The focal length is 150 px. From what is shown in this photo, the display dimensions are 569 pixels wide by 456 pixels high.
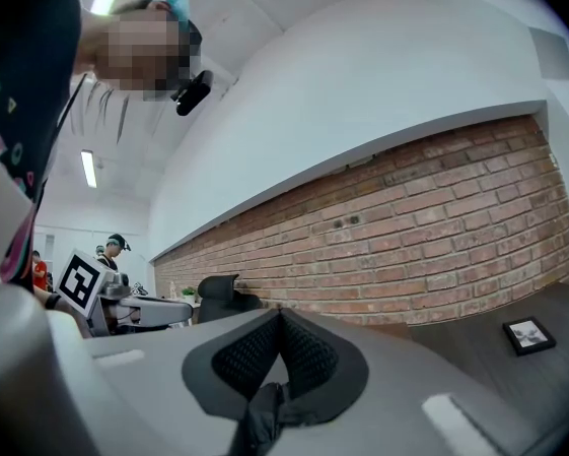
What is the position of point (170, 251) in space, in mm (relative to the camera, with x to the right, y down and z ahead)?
(-1746, 350, 2018)

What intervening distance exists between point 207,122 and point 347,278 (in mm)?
1851

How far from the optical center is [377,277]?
1.657ft

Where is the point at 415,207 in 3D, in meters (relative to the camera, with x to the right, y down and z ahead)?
(0.466, -0.075, 0.450)

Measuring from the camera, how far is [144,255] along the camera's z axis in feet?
8.864

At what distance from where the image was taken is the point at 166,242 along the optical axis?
1707mm

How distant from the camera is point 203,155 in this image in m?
1.228

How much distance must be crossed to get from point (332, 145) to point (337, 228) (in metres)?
0.325

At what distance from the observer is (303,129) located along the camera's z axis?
1.968 feet

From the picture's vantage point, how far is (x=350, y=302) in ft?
1.806

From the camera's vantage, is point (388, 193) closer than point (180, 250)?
Yes

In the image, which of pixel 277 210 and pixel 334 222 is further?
pixel 277 210

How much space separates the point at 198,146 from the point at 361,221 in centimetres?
164.6

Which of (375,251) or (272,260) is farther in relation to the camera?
(272,260)

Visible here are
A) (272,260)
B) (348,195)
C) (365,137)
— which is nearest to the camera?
(365,137)

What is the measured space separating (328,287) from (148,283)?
3901 mm

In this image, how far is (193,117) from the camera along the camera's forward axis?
1.673 metres

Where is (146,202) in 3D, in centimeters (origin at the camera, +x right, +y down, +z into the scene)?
(-334.5, -64.1, 295.2)

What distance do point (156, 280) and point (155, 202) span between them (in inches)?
69.10

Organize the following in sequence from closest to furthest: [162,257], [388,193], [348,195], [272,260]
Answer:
[388,193] → [348,195] → [272,260] → [162,257]

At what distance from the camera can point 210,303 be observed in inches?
34.98

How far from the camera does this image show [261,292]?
836 mm

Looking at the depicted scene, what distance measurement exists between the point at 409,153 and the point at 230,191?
0.906m
